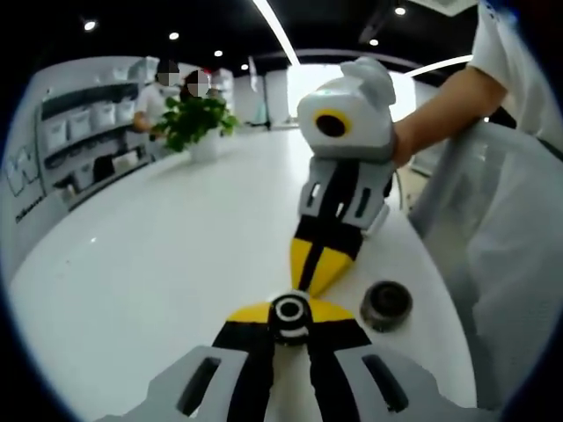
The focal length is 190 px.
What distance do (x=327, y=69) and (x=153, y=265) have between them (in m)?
5.53

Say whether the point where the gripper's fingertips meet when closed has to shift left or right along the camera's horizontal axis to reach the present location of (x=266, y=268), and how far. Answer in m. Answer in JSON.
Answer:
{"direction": "left", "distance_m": 0.024}

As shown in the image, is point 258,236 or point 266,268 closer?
point 266,268

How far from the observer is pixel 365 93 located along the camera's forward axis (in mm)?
103

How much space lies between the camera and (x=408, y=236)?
0.21m

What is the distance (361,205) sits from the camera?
136 mm

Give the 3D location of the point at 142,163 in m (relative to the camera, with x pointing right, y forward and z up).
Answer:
(-1.788, 1.768, 0.654)

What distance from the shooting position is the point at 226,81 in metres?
3.43

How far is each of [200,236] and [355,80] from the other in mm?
250

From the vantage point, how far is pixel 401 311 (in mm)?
104

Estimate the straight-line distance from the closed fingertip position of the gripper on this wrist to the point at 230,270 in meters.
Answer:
0.09

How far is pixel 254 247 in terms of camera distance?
0.701 ft

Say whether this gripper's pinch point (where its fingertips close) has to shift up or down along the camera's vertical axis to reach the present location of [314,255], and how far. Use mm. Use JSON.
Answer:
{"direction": "up", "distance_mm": 26}

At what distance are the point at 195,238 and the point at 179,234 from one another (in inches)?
1.45

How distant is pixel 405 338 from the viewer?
0.10m

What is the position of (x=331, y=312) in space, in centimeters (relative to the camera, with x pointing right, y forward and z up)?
(2.5, 9.1, -5.3)

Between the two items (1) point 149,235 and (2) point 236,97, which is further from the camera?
(2) point 236,97

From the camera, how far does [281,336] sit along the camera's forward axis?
0.10 metres

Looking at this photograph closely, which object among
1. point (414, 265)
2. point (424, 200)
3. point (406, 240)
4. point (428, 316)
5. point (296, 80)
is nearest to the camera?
point (428, 316)

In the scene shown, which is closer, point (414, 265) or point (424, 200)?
point (414, 265)

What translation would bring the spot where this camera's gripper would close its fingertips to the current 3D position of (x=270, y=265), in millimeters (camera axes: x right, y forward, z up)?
(-20, 72, 8)

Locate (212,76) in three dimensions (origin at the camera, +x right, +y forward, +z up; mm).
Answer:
(-1572, 2955, 2955)

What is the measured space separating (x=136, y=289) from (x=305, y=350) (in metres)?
0.19

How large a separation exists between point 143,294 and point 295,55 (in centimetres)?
487.3

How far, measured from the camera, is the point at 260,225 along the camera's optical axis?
10.01 inches

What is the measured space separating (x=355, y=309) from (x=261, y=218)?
0.597 feet

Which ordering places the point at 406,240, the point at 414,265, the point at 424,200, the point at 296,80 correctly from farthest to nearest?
the point at 296,80, the point at 424,200, the point at 406,240, the point at 414,265
